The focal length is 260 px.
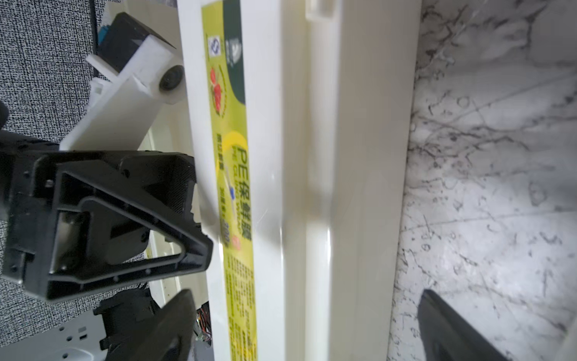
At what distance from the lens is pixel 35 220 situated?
0.443 ft

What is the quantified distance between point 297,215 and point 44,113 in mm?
694

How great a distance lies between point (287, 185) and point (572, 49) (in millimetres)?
121

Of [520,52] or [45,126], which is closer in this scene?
[520,52]

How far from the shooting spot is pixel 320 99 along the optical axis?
8.8cm

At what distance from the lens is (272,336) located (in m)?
0.131

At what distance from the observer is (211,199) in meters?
0.146

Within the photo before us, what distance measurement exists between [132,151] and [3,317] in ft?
2.192

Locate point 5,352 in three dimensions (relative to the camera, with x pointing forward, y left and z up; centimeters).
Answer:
(35.8, 34.1, -19.4)

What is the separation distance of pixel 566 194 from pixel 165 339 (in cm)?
15.8

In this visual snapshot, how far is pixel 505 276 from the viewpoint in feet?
0.401

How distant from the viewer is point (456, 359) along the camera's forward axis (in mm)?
72

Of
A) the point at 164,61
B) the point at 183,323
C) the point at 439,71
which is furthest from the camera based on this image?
the point at 164,61

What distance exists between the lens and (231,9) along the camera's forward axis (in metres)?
0.091

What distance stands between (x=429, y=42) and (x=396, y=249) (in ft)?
0.374

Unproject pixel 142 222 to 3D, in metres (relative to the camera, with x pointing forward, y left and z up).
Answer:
(0.140, 0.073, -0.019)

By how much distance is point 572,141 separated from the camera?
0.308 feet

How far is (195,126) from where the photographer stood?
0.139 meters

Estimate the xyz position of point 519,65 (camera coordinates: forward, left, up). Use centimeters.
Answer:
(10.1, -10.0, 4.6)

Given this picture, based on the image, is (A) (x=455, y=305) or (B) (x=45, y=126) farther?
(B) (x=45, y=126)

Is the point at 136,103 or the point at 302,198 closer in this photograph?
the point at 302,198

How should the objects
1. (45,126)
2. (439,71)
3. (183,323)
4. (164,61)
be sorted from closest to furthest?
(183,323)
(439,71)
(164,61)
(45,126)

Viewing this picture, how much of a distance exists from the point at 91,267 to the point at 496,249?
0.669 feet
